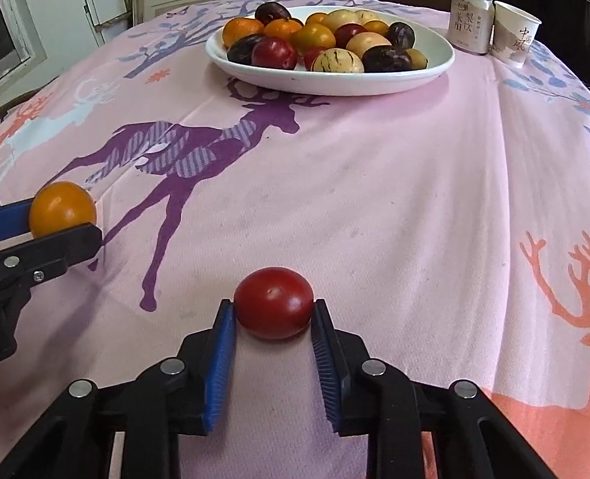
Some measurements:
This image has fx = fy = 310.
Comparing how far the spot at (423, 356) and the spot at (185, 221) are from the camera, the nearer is the spot at (423, 356).
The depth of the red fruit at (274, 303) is 111 mm.
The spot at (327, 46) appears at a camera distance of 243 mm.
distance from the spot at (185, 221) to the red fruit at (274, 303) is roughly 86 mm
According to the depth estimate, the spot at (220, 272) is 148 mm from the camera.
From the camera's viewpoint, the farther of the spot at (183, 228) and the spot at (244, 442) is the spot at (183, 228).
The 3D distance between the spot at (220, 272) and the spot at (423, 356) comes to 101 mm.
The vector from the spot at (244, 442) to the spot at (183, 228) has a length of 116 mm.
